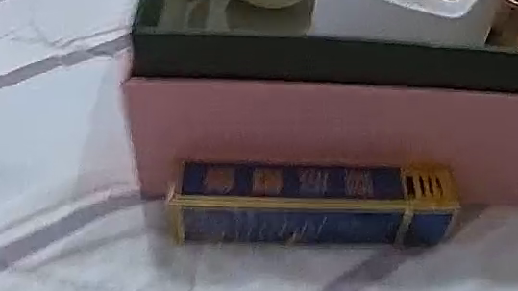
How wide does the blue-and-gold box measure? Give it in centimetres. Digits only. Answer: 2.2
